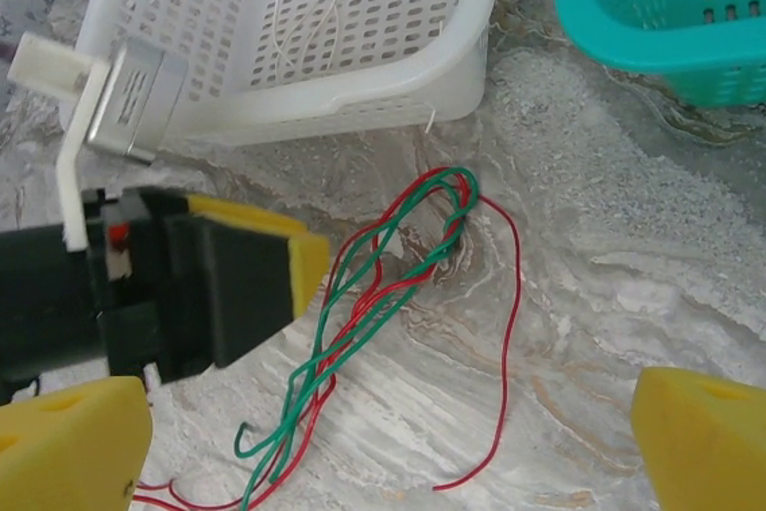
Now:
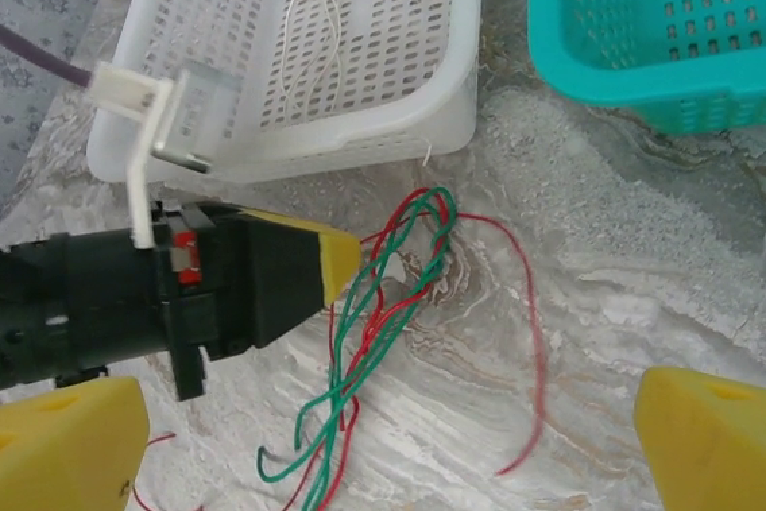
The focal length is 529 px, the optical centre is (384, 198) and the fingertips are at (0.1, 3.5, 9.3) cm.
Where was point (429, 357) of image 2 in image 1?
[426, 338]
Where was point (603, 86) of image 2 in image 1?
[642, 49]
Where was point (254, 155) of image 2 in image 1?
[242, 117]
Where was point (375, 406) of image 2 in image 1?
[367, 388]
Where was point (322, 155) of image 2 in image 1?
[316, 119]
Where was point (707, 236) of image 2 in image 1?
[736, 220]
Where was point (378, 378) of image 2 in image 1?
[371, 358]
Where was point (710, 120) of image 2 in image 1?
[748, 92]
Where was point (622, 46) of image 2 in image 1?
[653, 4]
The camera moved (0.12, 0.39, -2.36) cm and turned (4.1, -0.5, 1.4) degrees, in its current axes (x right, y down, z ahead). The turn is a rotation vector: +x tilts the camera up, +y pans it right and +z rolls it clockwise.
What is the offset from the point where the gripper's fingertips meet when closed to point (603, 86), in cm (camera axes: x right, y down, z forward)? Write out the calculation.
Same point in image 1: (642, 49)
Lens distortion: small
Corrected for the turn = (642, 49) rotated by (-4.1, 0.5, -1.4) degrees = (640, 82)
Disparity in x = 640 - 603 = 37 px
Pixels from centre = 640 - 384 = 256 px
Depth = (focal length * move right - pixels from centre * move ahead) / disparity = (529 * 0.12 - 256 * (-2.36)) / 37 = (63.48 - (-604.16)) / 37 = 667.64 / 37 = 18.0 cm
Right of the camera = (x - centre x) * depth / focal length = (603 - 384) * 18.0 / 529 = 7.5 cm
Down from the camera = (y - centre y) * depth / focal length = (86 - 198) * 18.0 / 529 = -3.8 cm
Offset = (right, down, depth) - fingertips = (7.5, -3.8, 18.0) - (0.1, 3.5, 9.3) = (7.4, -7.3, 8.7) cm
Between the fingers? no
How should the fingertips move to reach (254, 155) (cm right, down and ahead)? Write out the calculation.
Same point in image 1: (242, 117)
Lens distortion: small
Corrected for the turn = (242, 117) rotated by (-4.1, 0.5, -1.4) degrees = (247, 159)
Disparity in x = 247 - 254 = -7 px, too small to triangulate
Depth ~ 25.8 cm
Right of the camera = (x - centre x) * depth / focal length = (254 - 384) * 25.8 / 529 = -6.3 cm
Down from the camera = (y - centre y) * depth / focal length = (155 - 198) * 25.8 / 529 = -2.1 cm
Offset = (right, down, depth) - fingertips = (-6.3, -2.1, 25.8) - (0.1, 3.5, 9.3) = (-6.4, -5.6, 16.5) cm
Between the fingers? no
